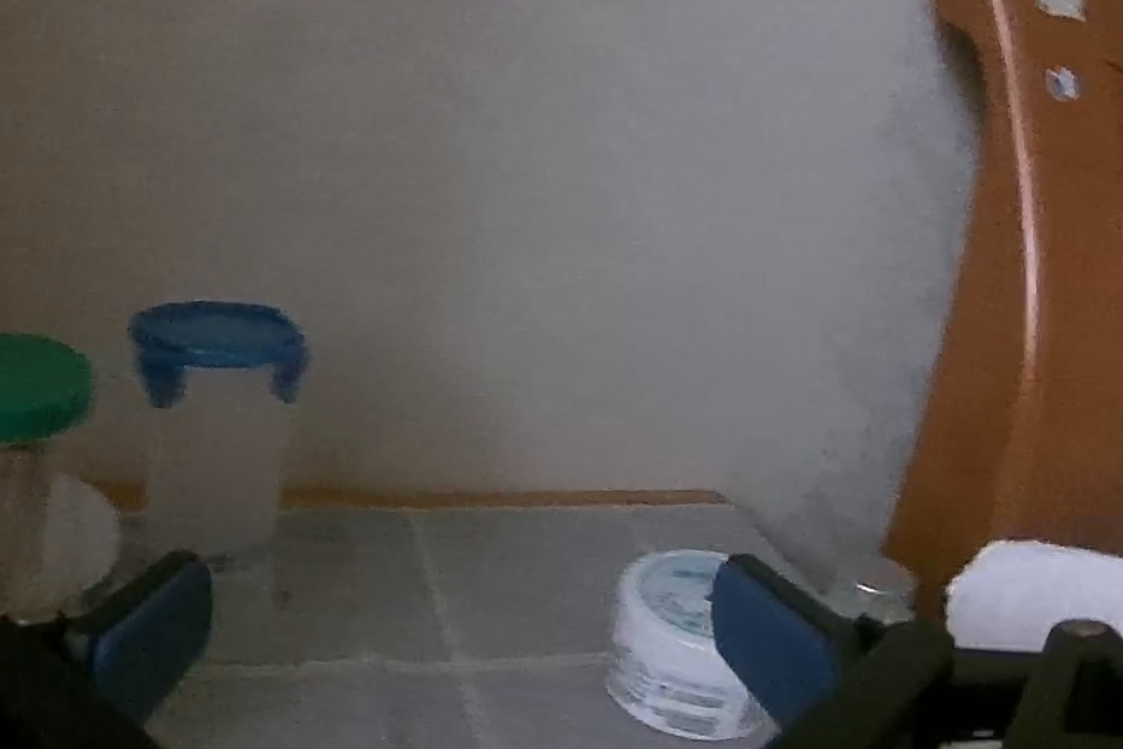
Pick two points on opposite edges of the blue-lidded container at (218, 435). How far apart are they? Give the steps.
Physical span ≈ 6.0 cm
Opposite edges: (150, 438), (291, 427)
Span in the image = √((291 - 150)² + (438 - 427)²) = 141 px
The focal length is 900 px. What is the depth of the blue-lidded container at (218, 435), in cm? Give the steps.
Depth = focal length × physical span / span in the image = 900 × 6.0 / 141 = 38.3 cm
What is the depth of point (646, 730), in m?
0.389
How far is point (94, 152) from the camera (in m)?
0.481
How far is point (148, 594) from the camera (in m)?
0.115
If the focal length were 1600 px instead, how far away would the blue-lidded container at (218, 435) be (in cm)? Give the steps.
Depth = focal length × physical span / span in the image = 1600 × 6.0 / 141 = 68.1 cm
